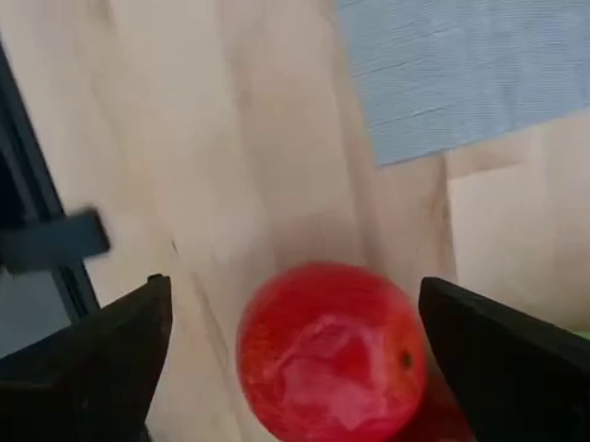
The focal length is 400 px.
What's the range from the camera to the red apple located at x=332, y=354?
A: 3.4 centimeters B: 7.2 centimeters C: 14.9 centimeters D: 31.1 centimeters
C
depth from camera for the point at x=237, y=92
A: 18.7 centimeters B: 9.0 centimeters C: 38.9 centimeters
A
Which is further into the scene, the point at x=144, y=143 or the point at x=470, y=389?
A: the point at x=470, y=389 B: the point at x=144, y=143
B
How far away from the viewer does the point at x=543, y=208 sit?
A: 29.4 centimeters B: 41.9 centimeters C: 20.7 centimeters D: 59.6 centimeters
C
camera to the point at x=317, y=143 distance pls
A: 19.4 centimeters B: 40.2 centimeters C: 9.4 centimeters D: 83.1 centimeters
A
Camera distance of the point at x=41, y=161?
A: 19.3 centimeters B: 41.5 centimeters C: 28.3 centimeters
A
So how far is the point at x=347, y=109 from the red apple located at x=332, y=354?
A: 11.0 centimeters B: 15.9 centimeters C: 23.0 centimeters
A
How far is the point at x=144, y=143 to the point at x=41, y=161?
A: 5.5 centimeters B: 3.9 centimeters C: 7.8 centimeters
A
